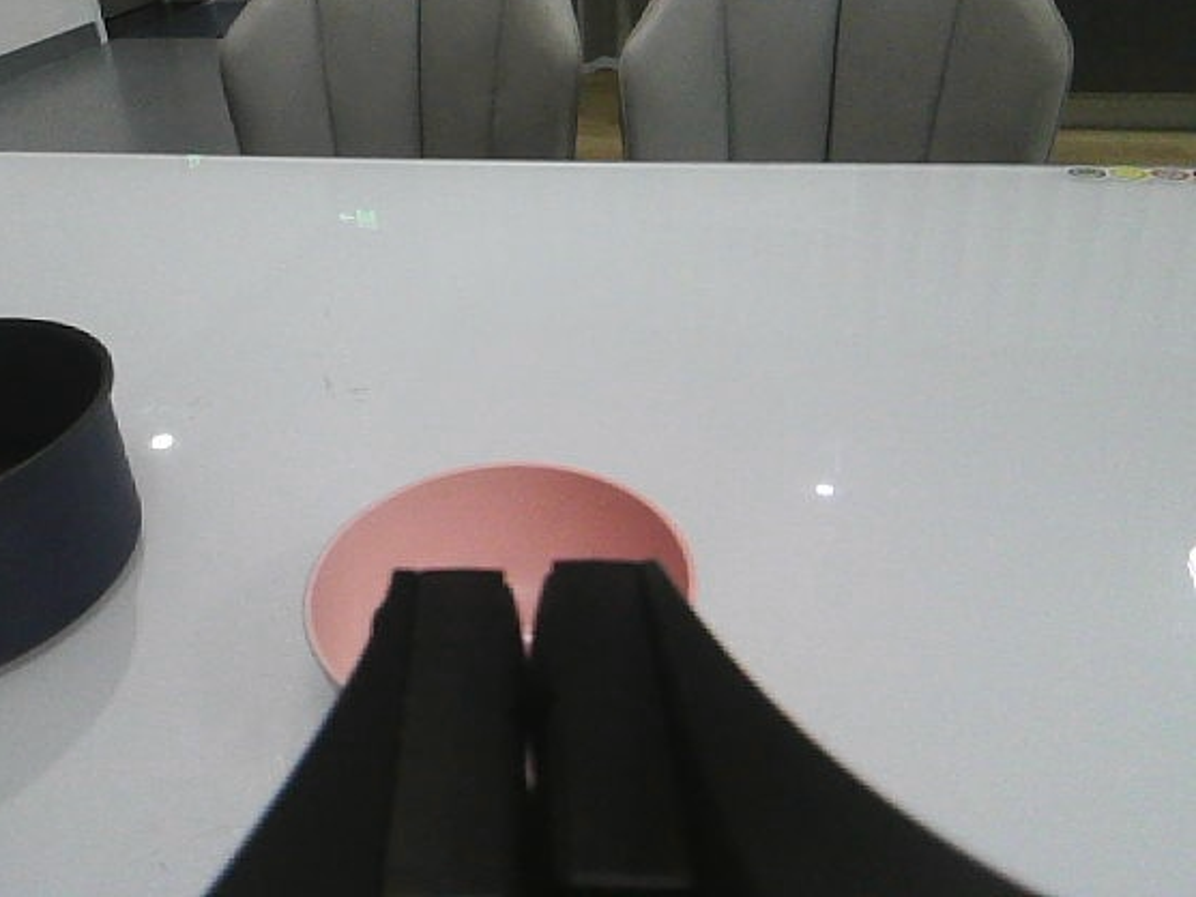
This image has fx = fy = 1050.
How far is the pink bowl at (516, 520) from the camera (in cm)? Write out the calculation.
Actual size ≈ 13.7 cm
Opposite edges: (304, 598), (665, 516)
Size in pixels = √((665 − 304)² + (598 − 516)²) = 370 px
Depth = focal length × actual size ÷ size in pixels = 1050 × 13.7 ÷ 370 = 38.9 cm
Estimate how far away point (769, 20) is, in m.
1.22
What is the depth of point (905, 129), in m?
1.20
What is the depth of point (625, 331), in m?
0.65
